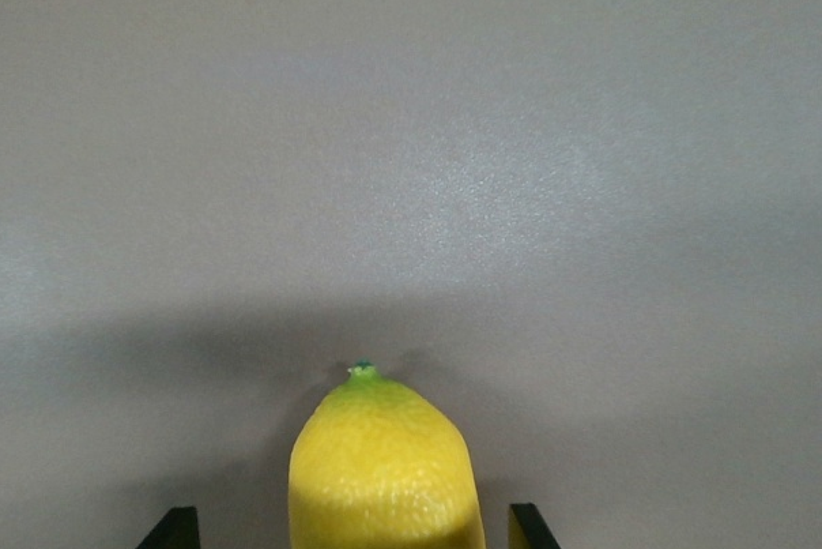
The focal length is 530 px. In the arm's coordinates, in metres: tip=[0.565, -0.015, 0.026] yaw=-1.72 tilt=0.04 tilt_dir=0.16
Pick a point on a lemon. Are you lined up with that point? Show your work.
Lemon: at (388, 502)
Going straight down, the gripper lands at: (354, 512)
Offset right in the image ≈ 0.011 m
Offset up in the image ≈ 0.015 m
Image right, in the arm's axes = (cos(yaw), sin(yaw)) = (cos(-1.72), sin(-1.72)) = (-0.149, -0.989)
Image up, in the arm's axes = (-sin(yaw), cos(yaw)) = (0.989, -0.149)
Move = offset right × image right + offset up × image up = 0.011 × (-0.149, -0.989) + 0.015 × (0.989, -0.149) = (0.013, -0.013) m
Target = tip + move = (0.565, -0.015) + (0.013, -0.013) = (0.578, -0.028) m
Length of the move = √(0.013² + (-0.013)²) = 0.018 m
Lined up (within 0.02 m)? 0.018 < 0.02, so yes
